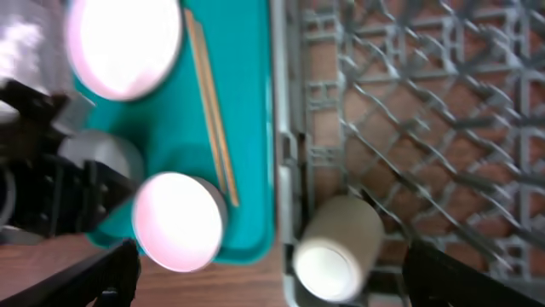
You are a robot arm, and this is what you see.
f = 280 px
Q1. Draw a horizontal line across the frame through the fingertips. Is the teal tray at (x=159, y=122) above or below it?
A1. Above.

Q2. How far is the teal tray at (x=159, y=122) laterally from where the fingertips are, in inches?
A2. 6.1 to the left

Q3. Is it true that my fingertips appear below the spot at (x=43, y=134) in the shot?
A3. Yes.

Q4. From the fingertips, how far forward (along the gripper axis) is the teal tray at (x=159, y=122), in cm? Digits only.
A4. 29.1

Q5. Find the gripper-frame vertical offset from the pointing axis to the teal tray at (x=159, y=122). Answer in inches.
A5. 2.0 down

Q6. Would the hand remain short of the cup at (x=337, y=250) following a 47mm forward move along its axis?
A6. Yes.

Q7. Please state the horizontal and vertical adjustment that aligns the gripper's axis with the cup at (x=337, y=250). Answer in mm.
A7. 51 to the right; 85 down

